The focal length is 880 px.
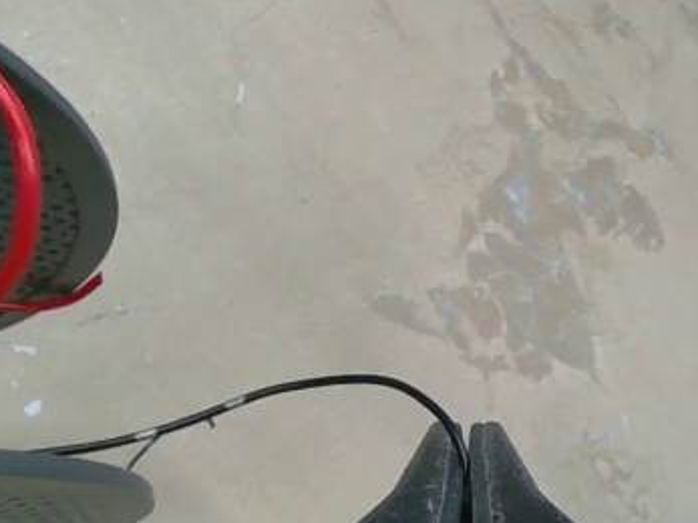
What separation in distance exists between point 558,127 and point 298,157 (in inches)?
5.61

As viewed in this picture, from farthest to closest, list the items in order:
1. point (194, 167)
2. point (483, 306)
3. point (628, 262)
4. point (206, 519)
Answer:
point (628, 262)
point (483, 306)
point (194, 167)
point (206, 519)

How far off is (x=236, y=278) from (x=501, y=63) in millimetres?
183

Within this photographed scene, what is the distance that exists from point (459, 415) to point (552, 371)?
0.180ft

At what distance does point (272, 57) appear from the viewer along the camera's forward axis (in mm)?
408

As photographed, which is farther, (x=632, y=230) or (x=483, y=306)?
(x=632, y=230)

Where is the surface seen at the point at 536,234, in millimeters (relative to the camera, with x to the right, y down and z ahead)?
(93, -13, 427)

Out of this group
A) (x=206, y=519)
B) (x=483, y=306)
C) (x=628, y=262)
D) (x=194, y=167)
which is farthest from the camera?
(x=628, y=262)

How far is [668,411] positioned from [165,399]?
0.245 meters

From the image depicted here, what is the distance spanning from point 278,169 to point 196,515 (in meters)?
0.150

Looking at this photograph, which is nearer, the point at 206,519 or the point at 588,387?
the point at 206,519

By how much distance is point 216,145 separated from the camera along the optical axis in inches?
15.22

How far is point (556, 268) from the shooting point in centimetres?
42.5

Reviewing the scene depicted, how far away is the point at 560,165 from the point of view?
1.460ft

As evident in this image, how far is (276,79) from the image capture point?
0.405 metres

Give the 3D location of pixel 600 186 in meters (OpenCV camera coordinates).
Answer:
(0.132, -0.040, 0.450)

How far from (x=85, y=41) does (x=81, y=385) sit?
0.141 metres

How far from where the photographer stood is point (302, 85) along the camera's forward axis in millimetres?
409

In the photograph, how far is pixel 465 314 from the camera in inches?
15.77

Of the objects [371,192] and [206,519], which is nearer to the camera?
[206,519]

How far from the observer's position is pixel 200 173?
1.248ft

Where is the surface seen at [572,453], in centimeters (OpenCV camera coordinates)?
(10.5, 9.0, 39.7)

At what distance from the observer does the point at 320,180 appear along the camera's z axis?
39.7cm
